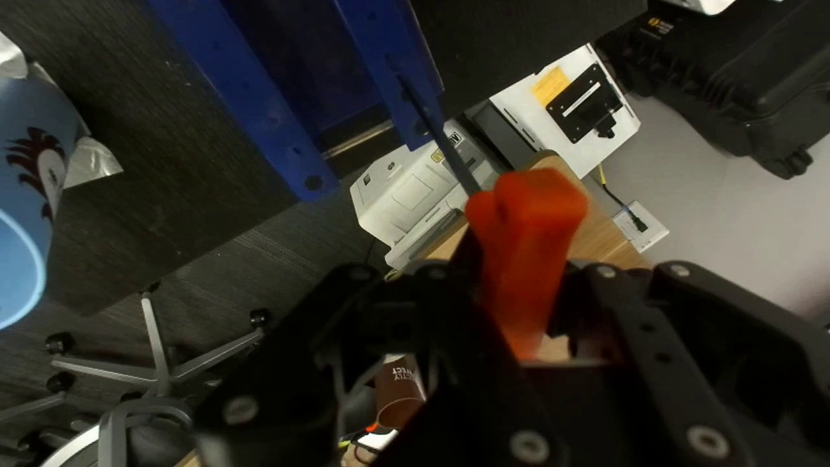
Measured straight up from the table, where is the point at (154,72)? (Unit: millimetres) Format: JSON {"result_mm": 0}
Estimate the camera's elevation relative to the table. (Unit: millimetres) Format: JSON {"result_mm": 316}
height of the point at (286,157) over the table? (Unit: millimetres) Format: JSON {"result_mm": 79}
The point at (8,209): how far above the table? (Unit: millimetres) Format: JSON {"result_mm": 130}
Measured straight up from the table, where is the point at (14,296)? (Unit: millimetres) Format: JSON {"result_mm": 121}
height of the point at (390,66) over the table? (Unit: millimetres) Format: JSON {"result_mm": 82}
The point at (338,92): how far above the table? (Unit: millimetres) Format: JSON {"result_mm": 0}
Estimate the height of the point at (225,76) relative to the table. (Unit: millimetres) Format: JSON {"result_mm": 79}
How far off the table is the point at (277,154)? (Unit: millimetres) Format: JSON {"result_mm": 80}
